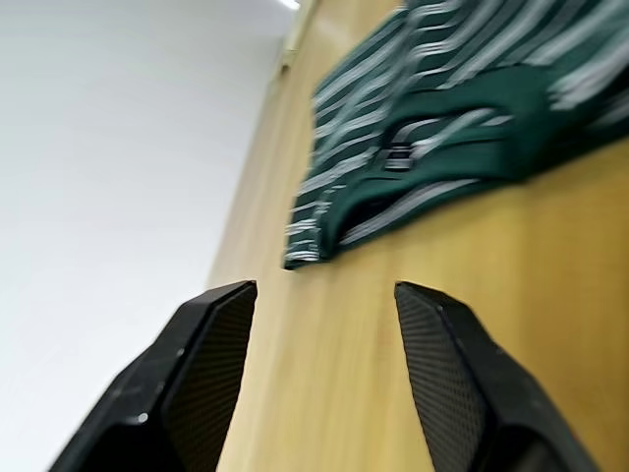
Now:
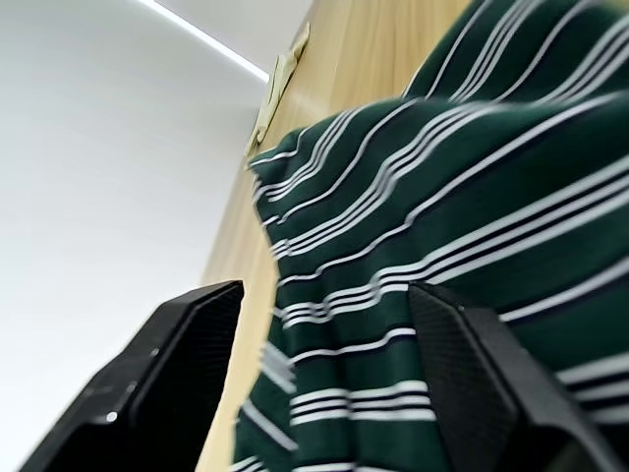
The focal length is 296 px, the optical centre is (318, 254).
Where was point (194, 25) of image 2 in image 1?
out of view
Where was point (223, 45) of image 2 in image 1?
out of view
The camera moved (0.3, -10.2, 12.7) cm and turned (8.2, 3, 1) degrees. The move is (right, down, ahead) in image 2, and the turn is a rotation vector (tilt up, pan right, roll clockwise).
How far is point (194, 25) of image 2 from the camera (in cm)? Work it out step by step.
Match in image 1: out of view, so can't triangulate
Depth ≈ 78.9 cm
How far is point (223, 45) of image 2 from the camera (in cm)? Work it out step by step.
Match in image 1: out of view, so can't triangulate
Depth ≈ 81.5 cm
